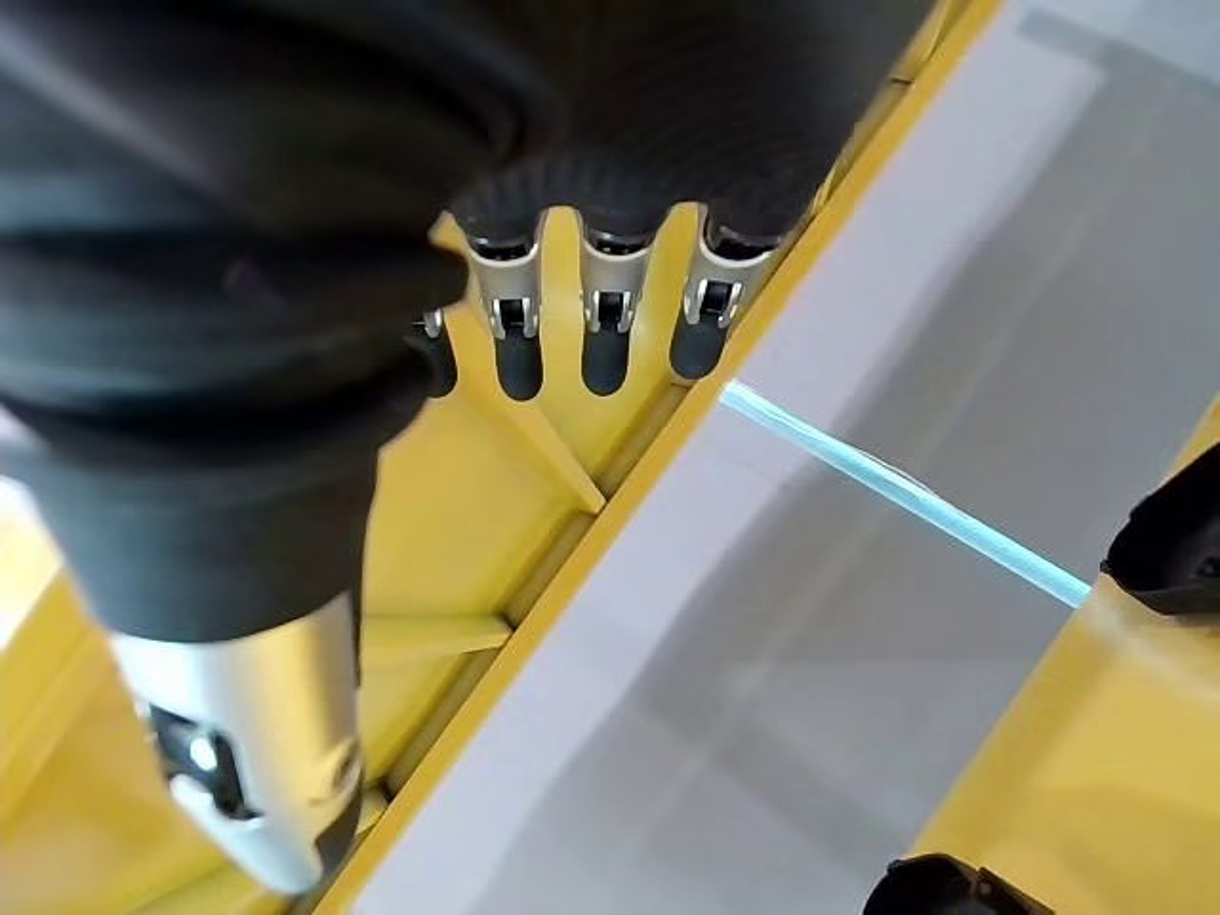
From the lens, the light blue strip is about 699 millimeters away.
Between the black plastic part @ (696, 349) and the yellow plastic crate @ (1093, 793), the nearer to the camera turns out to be the black plastic part.
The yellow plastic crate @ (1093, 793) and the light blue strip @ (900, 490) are 465 millimeters apart.
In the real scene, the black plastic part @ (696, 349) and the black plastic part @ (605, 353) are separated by 28 millimeters, point to point.
